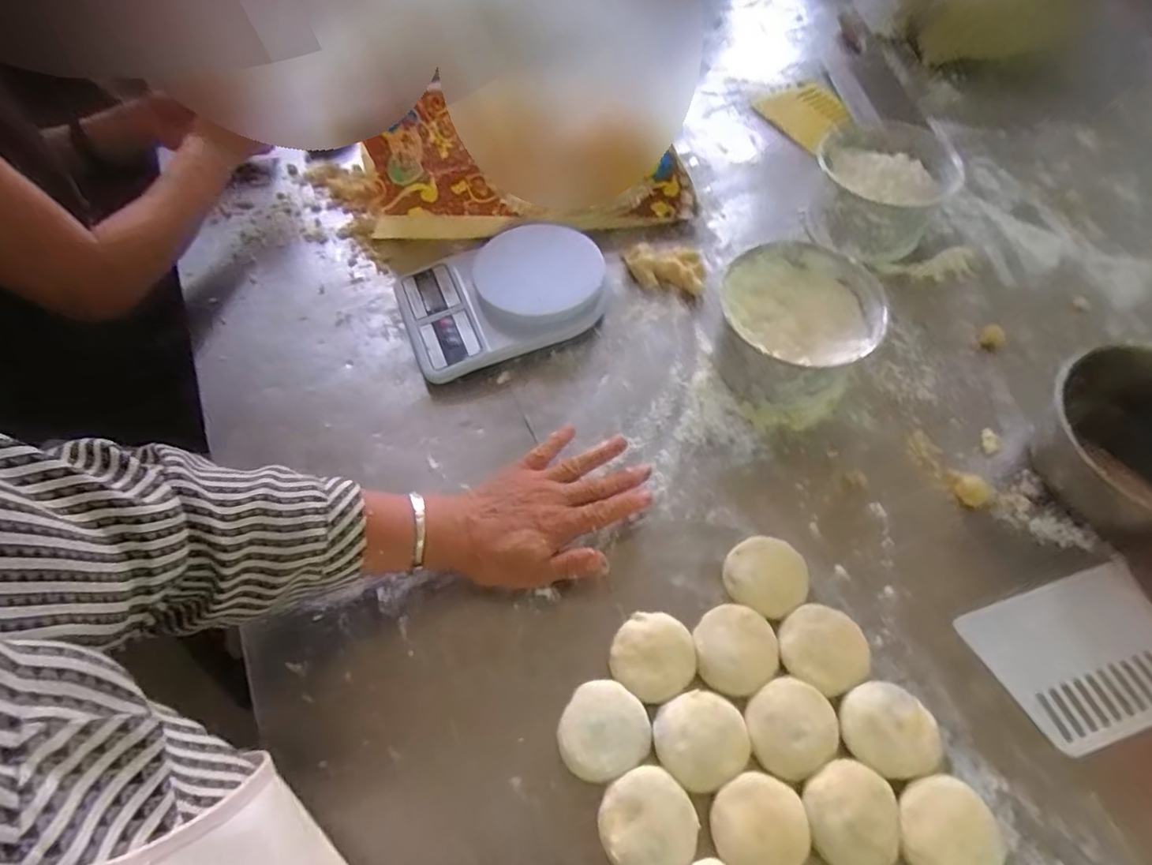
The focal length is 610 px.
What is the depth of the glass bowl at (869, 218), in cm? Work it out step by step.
Opposite edges: (816, 188), (960, 188)
Physical size: about 16.9 cm
Size in pixels = 960 - 816 = 144 px
Depth = focal length * physical size / size in pixels = 610 * 16.9 / 144 = 71.6 cm
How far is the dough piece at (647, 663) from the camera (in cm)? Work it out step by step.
Opposite edges: (653, 612), (653, 704)
Physical size: about 7.2 cm
Size in pixels = 704 - 612 = 92 px
Depth = focal length * physical size / size in pixels = 610 * 7.2 / 92 = 47.7 cm
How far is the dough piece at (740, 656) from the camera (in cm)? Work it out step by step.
Opposite edges: (736, 603), (736, 698)
Physical size: about 7.5 cm
Size in pixels = 698 - 603 = 95 px
Depth = focal length * physical size / size in pixels = 610 * 7.5 / 95 = 48.2 cm
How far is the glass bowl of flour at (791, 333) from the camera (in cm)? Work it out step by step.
Opposite edges: (799, 240), (799, 428)
Physical size: about 18.6 cm
Size in pixels = 428 - 240 = 188 px
Depth = focal length * physical size / size in pixels = 610 * 18.6 / 188 = 60.4 cm
